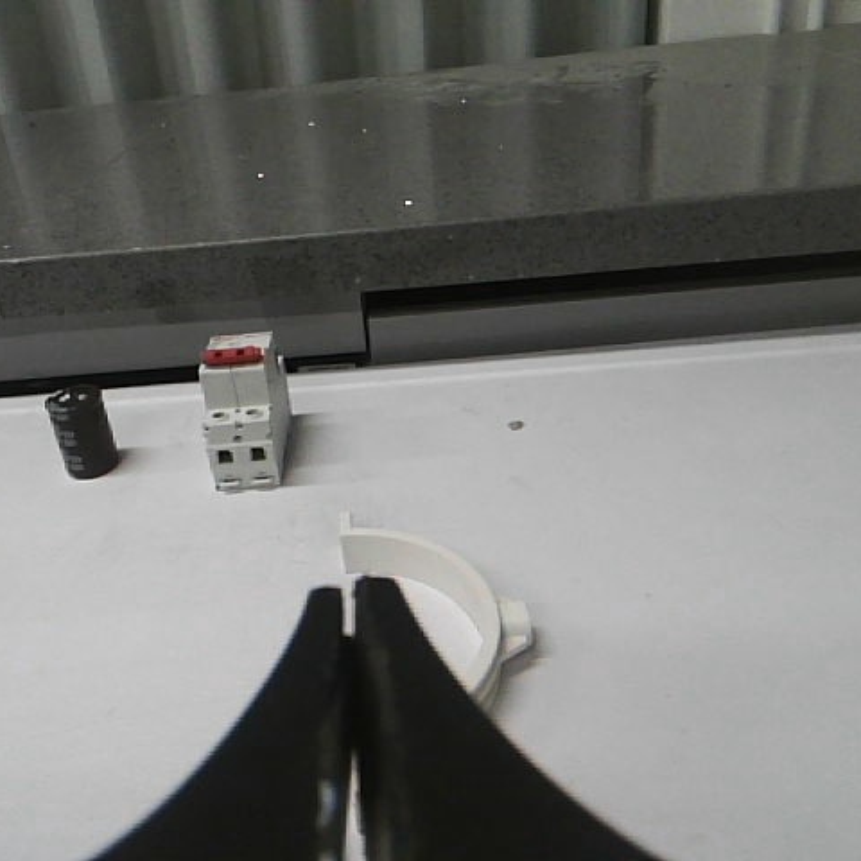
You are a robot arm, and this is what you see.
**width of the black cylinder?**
2.8 cm.

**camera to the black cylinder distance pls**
48.5 cm.

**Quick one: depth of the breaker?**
45.6 cm.

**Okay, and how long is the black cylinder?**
5.2 cm.

